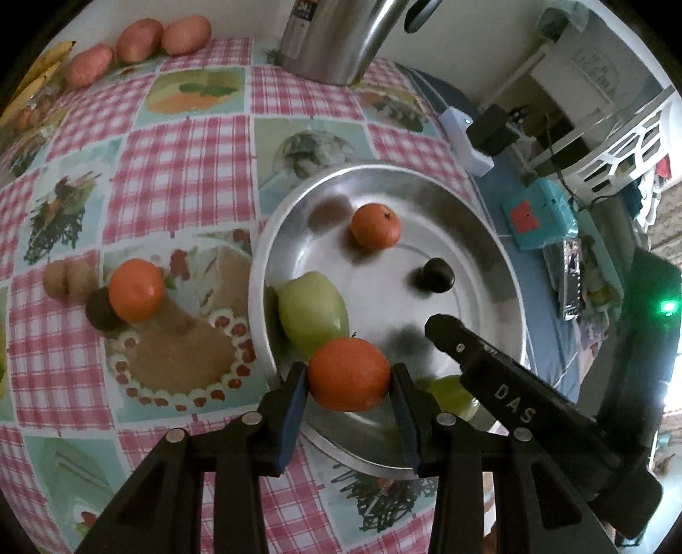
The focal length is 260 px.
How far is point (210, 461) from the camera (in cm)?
6.1
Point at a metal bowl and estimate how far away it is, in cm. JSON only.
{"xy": [306, 235], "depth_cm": 17.2}
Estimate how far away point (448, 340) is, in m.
0.148
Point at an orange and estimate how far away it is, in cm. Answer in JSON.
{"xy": [136, 285], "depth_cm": 10.7}
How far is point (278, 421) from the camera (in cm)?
7.7
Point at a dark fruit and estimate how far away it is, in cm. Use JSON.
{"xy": [437, 275], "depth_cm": 19.0}
